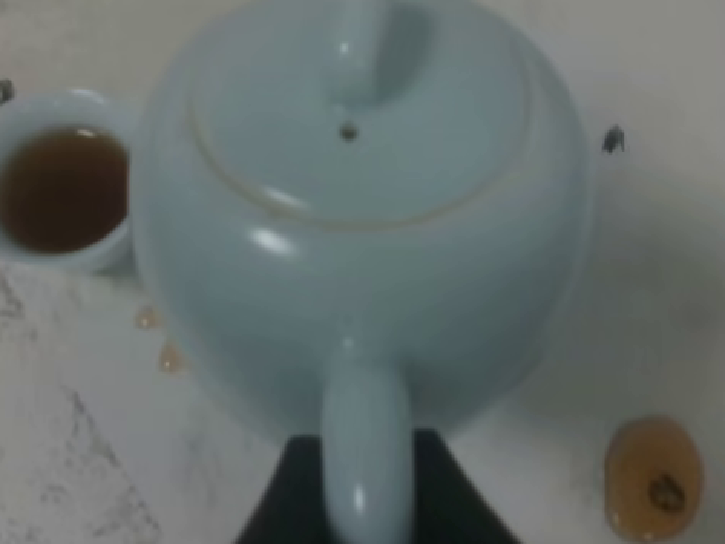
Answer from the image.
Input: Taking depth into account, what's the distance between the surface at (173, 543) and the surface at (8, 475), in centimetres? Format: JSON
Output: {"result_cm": 5.3}
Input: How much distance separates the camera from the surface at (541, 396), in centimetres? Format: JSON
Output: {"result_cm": 27.6}
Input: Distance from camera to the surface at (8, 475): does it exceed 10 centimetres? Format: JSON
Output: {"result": true}
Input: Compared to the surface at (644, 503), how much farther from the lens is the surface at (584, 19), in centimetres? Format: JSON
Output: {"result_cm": 6.0}
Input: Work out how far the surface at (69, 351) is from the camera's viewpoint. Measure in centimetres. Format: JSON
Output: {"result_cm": 28.2}
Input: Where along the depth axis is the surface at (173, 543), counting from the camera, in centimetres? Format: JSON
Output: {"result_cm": 26.2}
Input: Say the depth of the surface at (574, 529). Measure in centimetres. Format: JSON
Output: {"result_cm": 26.2}
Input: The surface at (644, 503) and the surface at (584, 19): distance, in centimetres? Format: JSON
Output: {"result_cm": 16.3}
